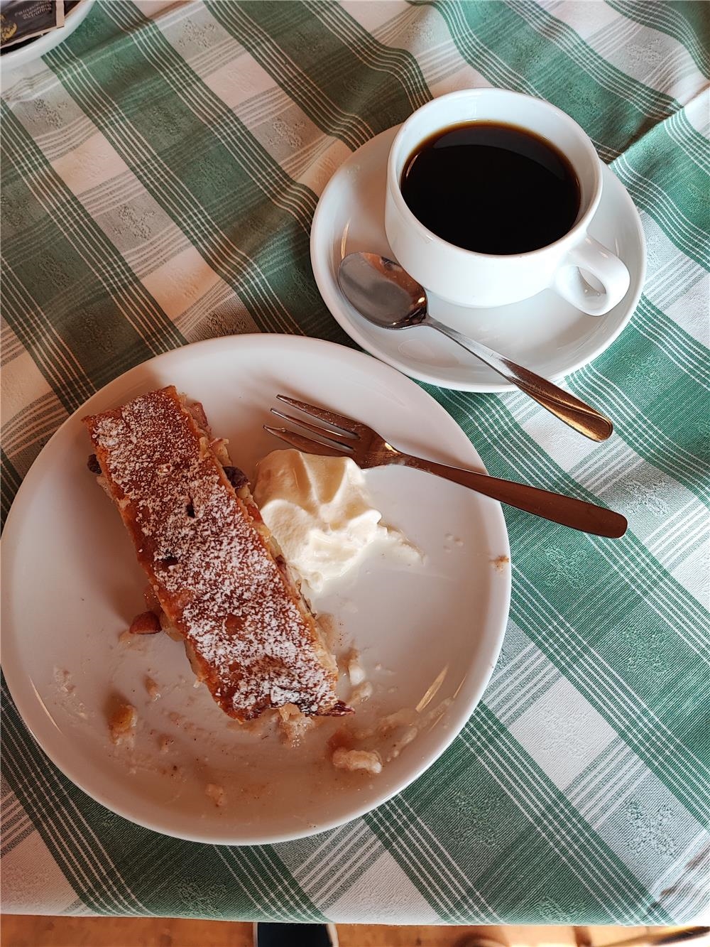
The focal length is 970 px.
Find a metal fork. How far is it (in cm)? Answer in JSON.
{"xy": [383, 455], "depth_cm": 38.2}
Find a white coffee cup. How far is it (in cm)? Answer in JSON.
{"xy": [505, 269], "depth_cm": 36.5}
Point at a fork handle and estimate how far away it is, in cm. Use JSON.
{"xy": [528, 499], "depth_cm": 37.9}
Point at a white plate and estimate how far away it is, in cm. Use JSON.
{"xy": [498, 327], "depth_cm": 40.4}
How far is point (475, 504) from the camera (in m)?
0.38
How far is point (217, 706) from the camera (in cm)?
36.2
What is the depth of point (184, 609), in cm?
35.4
